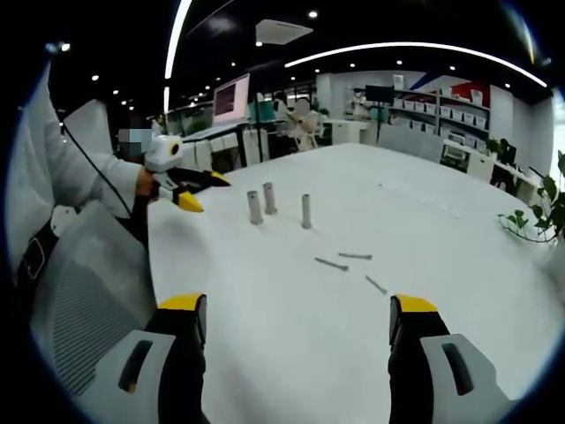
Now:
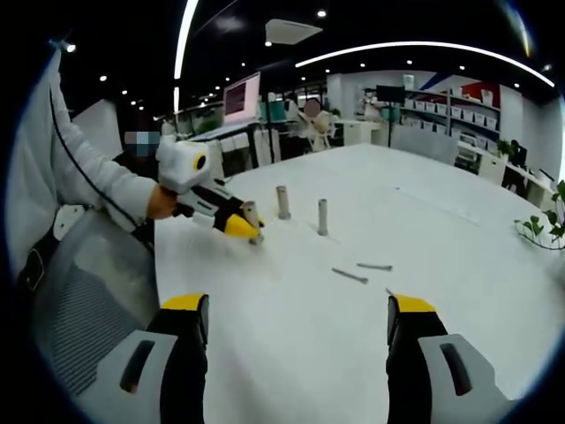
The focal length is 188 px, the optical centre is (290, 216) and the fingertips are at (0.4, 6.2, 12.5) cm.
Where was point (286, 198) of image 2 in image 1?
[272, 194]
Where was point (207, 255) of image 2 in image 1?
[198, 250]
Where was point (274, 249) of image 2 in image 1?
[262, 243]
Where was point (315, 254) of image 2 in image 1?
[300, 247]
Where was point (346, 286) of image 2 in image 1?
[330, 276]
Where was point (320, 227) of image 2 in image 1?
[303, 220]
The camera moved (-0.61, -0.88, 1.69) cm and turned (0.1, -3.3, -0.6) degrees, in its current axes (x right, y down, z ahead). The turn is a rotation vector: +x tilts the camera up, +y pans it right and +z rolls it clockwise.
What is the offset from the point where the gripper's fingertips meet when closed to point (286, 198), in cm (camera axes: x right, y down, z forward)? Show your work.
Same point in image 1: (272, 194)
Lens distortion: small
Without the rotation = (272, 194) rotated by (-0.1, 3.3, 0.6) degrees = (283, 194)
Shift in y = 194 - 198 = -4 px, too small to triangulate
Depth ≈ 35.7 cm
Right of the camera = (x - centre x) · depth / focal length = (286 - 290) · 35.7 / 188 = -0.8 cm
Down from the camera = (y - centre y) · depth / focal length = (198 - 216) · 35.7 / 188 = -3.4 cm
Offset = (right, down, depth) - fingertips = (-0.8, -3.4, 35.7) - (0.4, 6.2, 12.5) = (-1.2, -9.6, 23.2) cm
Would the fingertips close on that exact spot? no
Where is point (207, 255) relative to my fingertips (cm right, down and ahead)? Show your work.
Same point in image 1: (198, 250)
Lens distortion: small
Without the rotation = (198, 250) rotated by (-0.1, 3.3, 0.6) degrees = (211, 249)
Shift in y = 249 - 255 = -6 px, too small to triangulate
Depth ≈ 29.2 cm
Right of the camera ≈ -14.2 cm
Down from the camera ≈ 6.8 cm
Offset = (right, down, depth) - fingertips = (-14.2, 6.8, 29.2) - (0.4, 6.2, 12.5) = (-14.6, 0.6, 16.7) cm
Would the fingertips close on that exact spot? no
